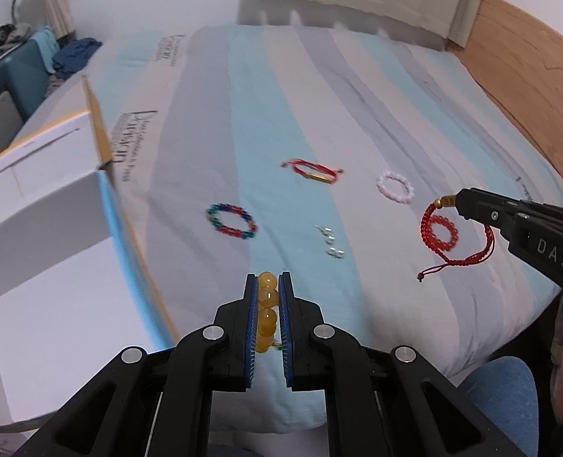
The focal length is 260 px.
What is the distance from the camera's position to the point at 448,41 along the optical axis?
3.435ft

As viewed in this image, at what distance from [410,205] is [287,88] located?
453 millimetres

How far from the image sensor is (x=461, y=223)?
42.7 cm

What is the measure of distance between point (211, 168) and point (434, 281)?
412mm

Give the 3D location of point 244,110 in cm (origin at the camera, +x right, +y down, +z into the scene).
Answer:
(-8.2, -27.1, 55.5)

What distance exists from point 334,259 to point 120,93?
740 mm

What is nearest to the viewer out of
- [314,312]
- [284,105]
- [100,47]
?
[314,312]

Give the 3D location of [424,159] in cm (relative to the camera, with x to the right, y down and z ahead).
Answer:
(33.0, -15.6, 52.3)

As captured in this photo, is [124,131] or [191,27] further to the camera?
[191,27]

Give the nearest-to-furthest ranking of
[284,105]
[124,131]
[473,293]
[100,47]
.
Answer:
[473,293]
[124,131]
[284,105]
[100,47]

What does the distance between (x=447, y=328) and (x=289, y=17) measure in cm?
133.5

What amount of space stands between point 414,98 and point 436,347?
788 mm

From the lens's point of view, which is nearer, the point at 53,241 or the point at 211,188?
the point at 53,241

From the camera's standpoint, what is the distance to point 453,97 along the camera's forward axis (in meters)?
0.82

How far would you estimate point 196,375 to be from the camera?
0.188ft

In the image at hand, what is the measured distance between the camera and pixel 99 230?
1.001 feet

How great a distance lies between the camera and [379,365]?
0.07 meters

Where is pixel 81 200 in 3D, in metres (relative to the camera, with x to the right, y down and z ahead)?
(-0.248, -0.033, 0.255)

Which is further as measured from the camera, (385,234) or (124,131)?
(124,131)

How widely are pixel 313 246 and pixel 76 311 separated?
1.142 feet

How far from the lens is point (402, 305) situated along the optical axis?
32.8 cm

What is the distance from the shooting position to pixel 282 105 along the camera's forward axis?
0.58m

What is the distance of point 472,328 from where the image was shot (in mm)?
314
